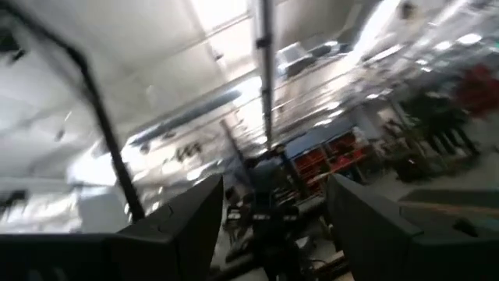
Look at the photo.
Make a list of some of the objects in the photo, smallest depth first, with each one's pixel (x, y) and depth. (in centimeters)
1. black metal pole: [91, 93]; 90.0 cm
2. black metal pole: [265, 98]; 428.4 cm
3. ceiling light: [469, 39]; 481.1 cm
4. ceiling light: [444, 45]; 497.4 cm
5. ceiling light: [174, 166]; 523.2 cm

